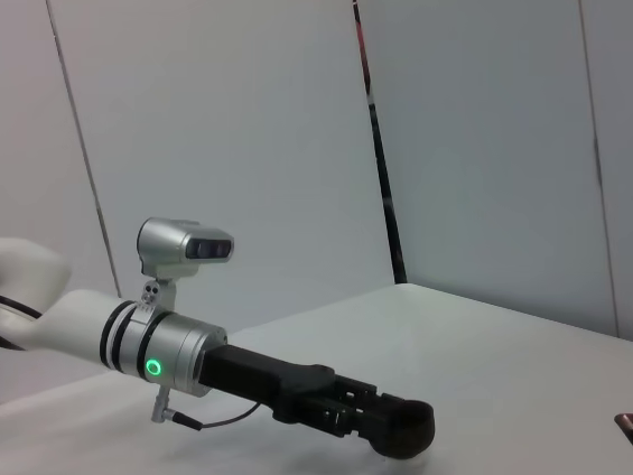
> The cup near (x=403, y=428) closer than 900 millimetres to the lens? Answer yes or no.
Yes
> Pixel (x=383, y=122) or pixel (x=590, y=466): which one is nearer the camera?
Pixel (x=590, y=466)
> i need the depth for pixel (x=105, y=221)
About 849 millimetres
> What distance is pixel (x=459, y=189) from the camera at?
About 875 millimetres
